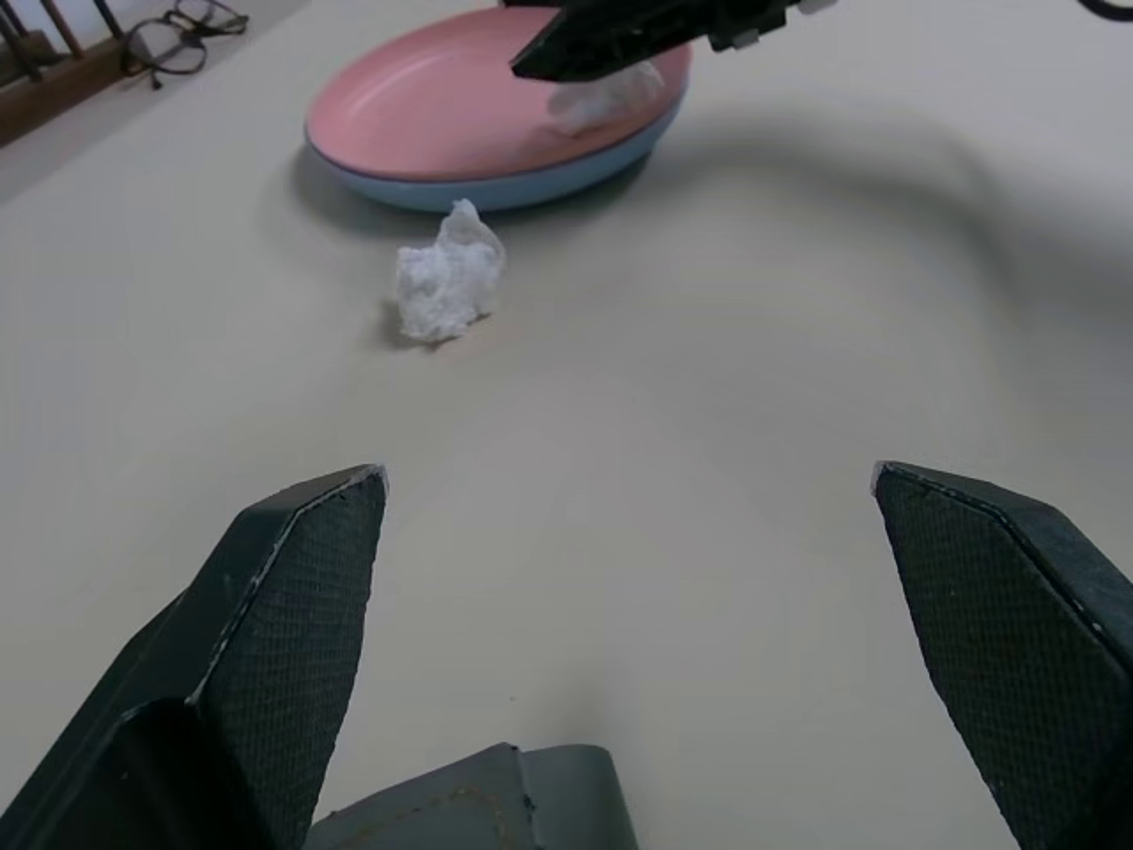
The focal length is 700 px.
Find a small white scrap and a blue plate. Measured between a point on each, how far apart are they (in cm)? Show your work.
Small white scrap: pixel (602, 98), depth ≈ 32.1 cm
Blue plate: pixel (477, 186), depth ≈ 29.2 cm
Offset in the image plane ≈ 7.5 cm
Depth offset = 32.1 - 29.2 = 2.9 cm
Distance = sqrt(offset in the image plane^2 + depth offset^2) = sqrt(7.5^2 + 2.9^2) = 8.0 cm
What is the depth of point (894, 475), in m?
0.097
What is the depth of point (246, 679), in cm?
6.1
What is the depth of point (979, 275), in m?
0.250
